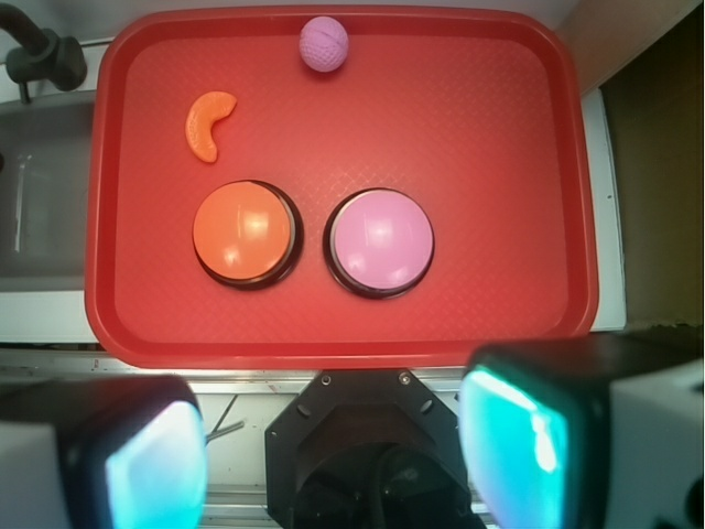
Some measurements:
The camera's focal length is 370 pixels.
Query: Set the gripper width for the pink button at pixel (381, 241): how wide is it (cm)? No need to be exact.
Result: roughly 9 centimeters
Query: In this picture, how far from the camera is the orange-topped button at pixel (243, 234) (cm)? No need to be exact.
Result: roughly 28 centimeters
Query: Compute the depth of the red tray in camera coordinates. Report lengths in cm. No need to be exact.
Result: roughly 31 centimeters
